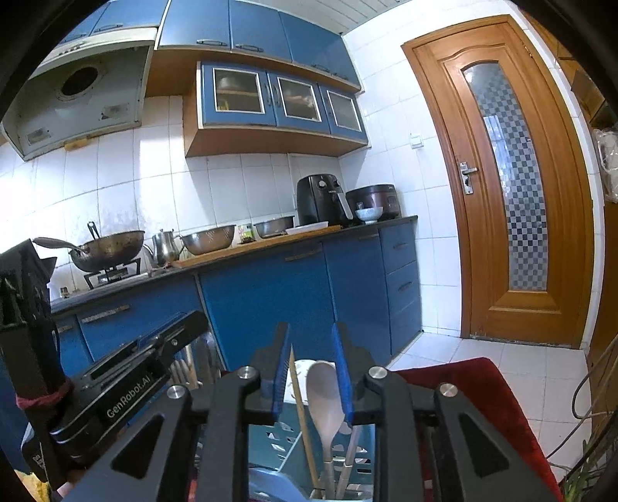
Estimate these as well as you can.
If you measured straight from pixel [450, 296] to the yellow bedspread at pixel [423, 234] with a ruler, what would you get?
No yellow bedspread in this image
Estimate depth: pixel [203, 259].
60.1 cm
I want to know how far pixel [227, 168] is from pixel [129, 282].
87.3 cm
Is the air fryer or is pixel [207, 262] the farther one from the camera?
The air fryer
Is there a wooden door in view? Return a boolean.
True
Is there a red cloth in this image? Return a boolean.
True
